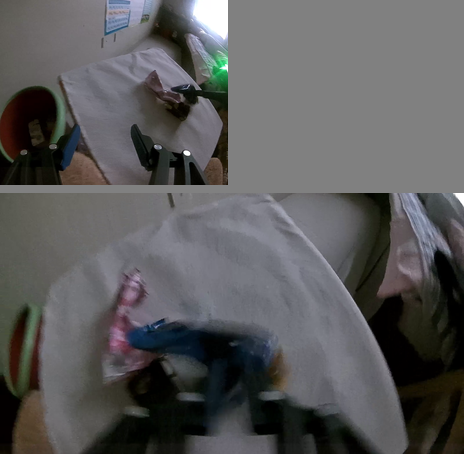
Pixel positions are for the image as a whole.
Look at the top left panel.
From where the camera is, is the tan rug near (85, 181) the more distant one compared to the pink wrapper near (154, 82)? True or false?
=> False.
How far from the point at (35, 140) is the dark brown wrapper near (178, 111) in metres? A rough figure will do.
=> About 0.47 m.
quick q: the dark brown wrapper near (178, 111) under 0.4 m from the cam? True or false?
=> True.
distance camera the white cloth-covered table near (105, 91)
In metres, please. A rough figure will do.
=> About 0.30 m.
